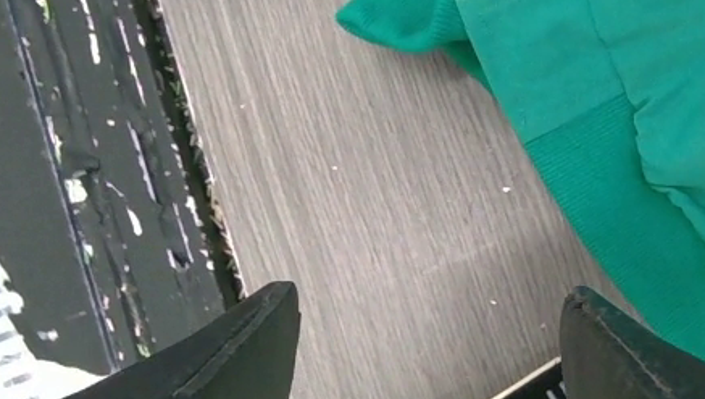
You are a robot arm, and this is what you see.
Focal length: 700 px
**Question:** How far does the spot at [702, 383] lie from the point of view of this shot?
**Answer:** 8 cm

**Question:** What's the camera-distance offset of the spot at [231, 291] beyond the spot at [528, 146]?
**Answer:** 8 cm

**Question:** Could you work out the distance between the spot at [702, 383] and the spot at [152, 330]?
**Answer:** 29 cm

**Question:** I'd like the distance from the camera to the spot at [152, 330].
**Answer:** 34 cm

